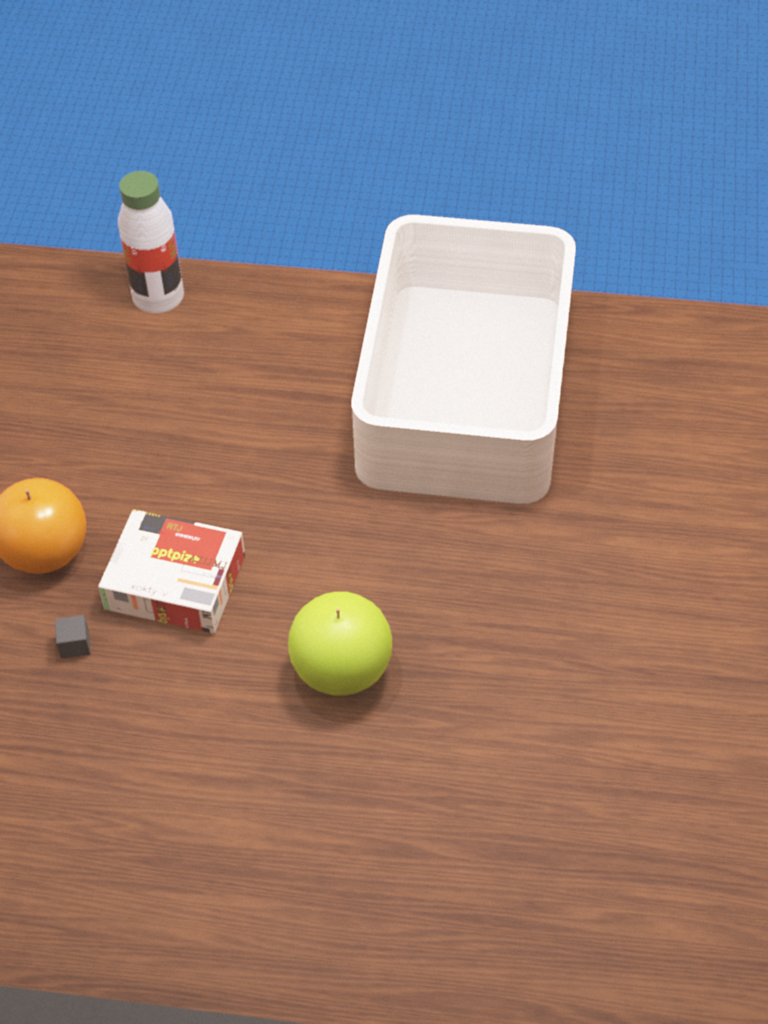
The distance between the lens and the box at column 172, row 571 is 1.2 metres.
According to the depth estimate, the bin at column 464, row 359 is 1.4 metres from the camera.
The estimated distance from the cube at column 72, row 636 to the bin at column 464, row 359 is 0.4 metres.
